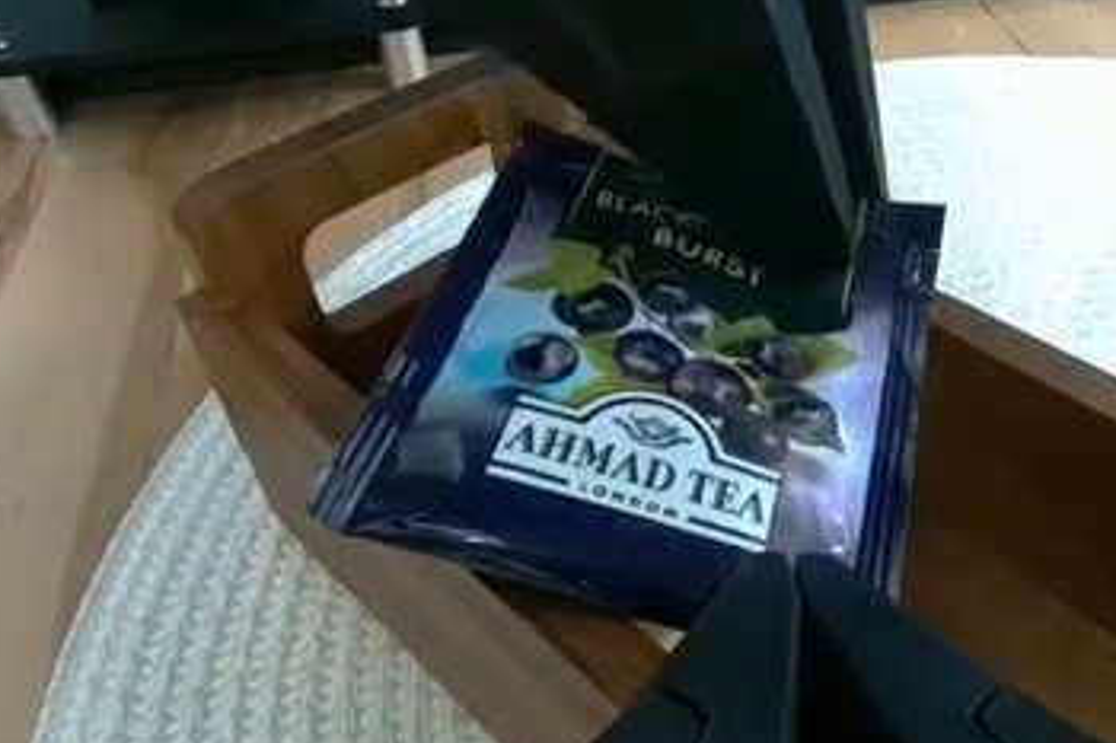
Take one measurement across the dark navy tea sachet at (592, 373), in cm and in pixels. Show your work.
Real size ≈ 6.5 cm
Edge pixels: (409, 336), (912, 438)
Size in pixels = √((912 − 409)² + (438 − 336)²) = 513 px
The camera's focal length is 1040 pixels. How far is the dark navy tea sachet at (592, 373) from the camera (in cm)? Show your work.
Depth = focal length × real size ÷ size in pixels = 1040 × 6.5 ÷ 513 = 13.2 cm
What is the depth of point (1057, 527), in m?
0.15
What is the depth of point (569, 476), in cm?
12.1
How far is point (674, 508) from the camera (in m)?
0.12
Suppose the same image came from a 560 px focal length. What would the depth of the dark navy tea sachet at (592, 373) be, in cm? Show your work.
Depth = focal length × real size ÷ size in pixels = 560 × 6.5 ÷ 513 = 7.1 cm
